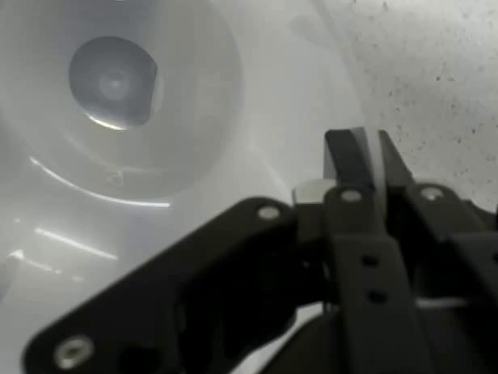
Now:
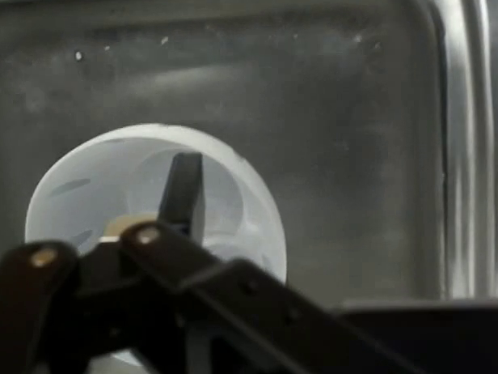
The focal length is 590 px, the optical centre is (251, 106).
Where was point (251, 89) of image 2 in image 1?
out of view
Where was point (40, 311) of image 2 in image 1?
on the gripper
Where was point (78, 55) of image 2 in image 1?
out of view
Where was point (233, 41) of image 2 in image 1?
out of view
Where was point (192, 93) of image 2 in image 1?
out of view
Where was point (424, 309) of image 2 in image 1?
on the gripper
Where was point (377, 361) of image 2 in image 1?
on the gripper
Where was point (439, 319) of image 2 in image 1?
on the gripper
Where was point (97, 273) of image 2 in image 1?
on the gripper
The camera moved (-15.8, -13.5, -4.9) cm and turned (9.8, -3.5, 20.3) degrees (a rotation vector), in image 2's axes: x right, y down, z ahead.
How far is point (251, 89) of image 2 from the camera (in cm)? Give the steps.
Match in image 1: out of view, so can't triangulate
Depth ≈ 47.0 cm
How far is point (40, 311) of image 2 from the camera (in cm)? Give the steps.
Match in image 1: it moves with the camera, so can't triangulate
Depth ≈ 9.2 cm
